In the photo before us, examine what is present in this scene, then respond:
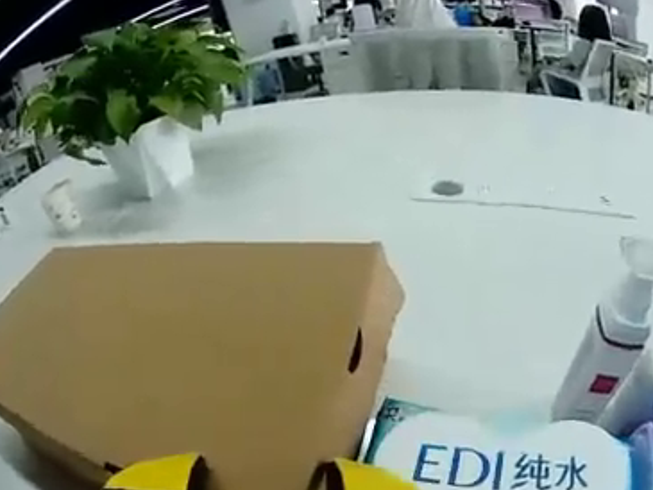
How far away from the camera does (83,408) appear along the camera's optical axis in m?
0.128

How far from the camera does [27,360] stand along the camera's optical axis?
0.161m

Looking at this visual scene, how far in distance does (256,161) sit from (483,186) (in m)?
0.374

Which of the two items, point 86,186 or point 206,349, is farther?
point 86,186

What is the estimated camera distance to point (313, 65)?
4.071m

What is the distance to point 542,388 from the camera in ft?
0.675

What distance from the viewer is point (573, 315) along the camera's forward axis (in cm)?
25.0

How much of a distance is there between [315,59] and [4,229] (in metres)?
3.995

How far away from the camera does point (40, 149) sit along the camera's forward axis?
12.516 feet

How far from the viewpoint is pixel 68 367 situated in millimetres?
149

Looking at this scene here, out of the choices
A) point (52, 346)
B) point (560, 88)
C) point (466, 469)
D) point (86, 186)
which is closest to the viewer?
point (466, 469)

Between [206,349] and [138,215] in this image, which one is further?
[138,215]

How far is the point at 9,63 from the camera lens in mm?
4106

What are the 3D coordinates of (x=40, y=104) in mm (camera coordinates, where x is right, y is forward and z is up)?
(-427, 433, 238)

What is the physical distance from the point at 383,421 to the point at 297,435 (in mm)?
55

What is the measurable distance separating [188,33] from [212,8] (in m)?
5.741

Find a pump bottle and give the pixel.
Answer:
[610, 335]

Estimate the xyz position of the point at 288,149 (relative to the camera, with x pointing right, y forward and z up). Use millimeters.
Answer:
(-63, 655, 171)
